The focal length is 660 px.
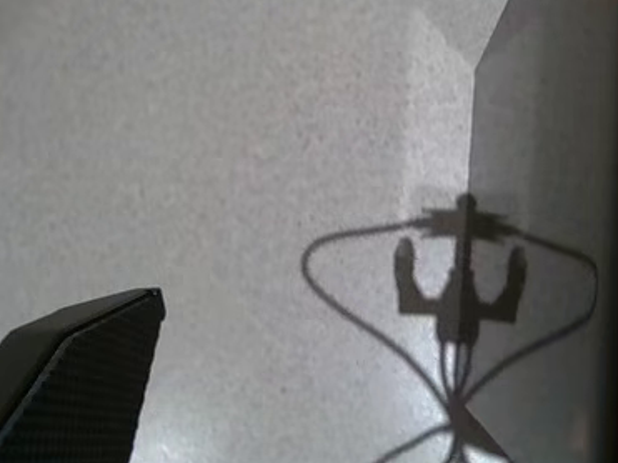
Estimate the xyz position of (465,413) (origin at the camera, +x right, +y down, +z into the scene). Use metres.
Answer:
(0.131, 0.152, 0.530)

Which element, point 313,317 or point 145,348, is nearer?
point 145,348

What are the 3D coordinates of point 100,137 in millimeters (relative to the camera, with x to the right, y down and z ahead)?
(-198, -90, 645)

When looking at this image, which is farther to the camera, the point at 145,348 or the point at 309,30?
the point at 309,30

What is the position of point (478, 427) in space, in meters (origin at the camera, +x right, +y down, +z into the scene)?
(0.141, 0.162, 0.525)

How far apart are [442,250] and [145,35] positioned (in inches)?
13.77

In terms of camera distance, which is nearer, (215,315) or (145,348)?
(145,348)

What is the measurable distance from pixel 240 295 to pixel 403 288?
5.77 inches

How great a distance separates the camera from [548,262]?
0.273m

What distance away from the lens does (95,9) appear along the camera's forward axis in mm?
661

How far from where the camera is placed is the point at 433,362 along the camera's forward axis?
0.542m

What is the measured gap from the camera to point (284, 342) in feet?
1.891

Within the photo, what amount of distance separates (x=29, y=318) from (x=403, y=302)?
36.0cm

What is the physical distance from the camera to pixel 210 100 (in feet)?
2.023

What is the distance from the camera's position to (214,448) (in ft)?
1.919

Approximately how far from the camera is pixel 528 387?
0.948ft

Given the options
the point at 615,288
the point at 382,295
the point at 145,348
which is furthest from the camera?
the point at 382,295

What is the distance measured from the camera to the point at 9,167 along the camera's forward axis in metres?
0.670

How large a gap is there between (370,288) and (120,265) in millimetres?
238

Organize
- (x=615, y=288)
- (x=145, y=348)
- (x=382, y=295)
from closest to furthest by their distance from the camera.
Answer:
(x=145, y=348) → (x=615, y=288) → (x=382, y=295)

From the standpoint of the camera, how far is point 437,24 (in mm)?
566

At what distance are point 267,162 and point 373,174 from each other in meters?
0.098

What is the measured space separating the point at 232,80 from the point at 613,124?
1.483 feet
